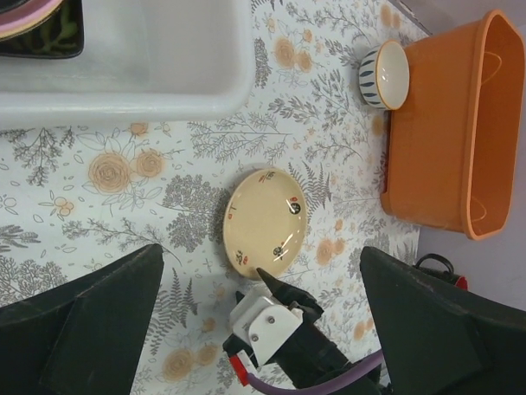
### How far am I from the pink round plate at pixel <25, 16>, measured at the fingertips?
22.6 cm

### The black square floral plate at pixel <58, 38> — how far ahead of the fingertips along the approach axis?
19.1 cm

### how far do the fingers have to go forward to get to the cream plate at pixel <266, 216>
21.5 cm

### Give me the side offset to the cream plate at pixel <266, 216>, measured from the fingertips.
right 0.3 cm

### How far is the black square floral plate at pixel <58, 38> displaced sideways from the gripper fingers?
left 16.2 cm

